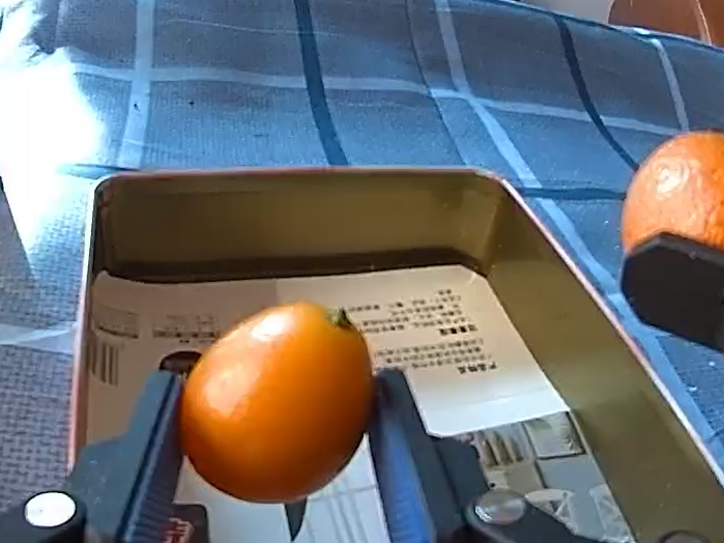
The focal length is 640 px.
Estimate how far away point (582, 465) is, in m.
0.173
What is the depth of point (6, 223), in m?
0.253
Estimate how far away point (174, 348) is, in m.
0.205
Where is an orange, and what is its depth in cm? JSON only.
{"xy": [279, 400], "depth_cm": 10.1}
